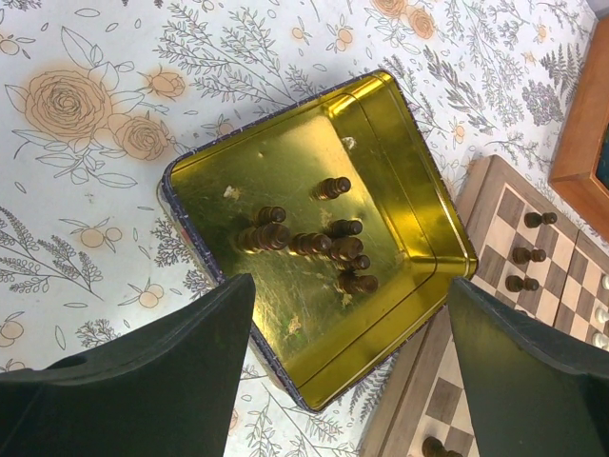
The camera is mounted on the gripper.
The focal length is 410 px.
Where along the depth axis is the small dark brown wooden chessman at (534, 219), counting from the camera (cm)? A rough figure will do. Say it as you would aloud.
Thirty-nine centimetres.

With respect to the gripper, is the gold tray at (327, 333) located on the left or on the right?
Left.

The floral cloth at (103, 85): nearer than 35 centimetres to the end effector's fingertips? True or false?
True.

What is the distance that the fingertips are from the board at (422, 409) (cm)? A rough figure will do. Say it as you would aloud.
Twenty-one centimetres.

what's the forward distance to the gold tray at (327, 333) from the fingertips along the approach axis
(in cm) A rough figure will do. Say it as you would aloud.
Five centimetres.

